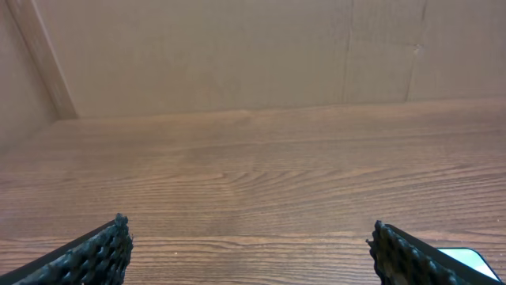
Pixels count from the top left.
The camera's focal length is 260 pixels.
the phone horizontal offset from tool tip	0.166 meters to the right
remaining gripper advance to the phone	0.065 meters
